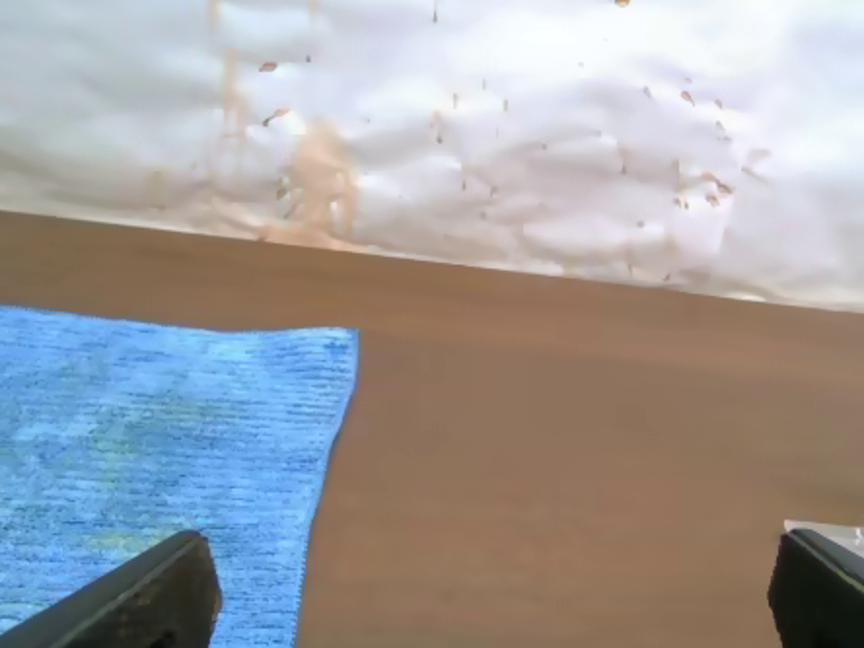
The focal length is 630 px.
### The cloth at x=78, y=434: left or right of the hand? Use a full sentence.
With the gripper as reference, the cloth at x=78, y=434 sits to the left.

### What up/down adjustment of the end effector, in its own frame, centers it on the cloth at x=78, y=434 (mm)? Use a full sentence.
In the gripper's frame, the vertical correction needed to align with the cloth at x=78, y=434 is 134 mm down.

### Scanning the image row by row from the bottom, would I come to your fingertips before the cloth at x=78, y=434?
Yes.

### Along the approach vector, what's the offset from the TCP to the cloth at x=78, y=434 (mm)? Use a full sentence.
Moving straight along its axis, the tool tip reaches the level of the cloth at x=78, y=434 after 207 mm.

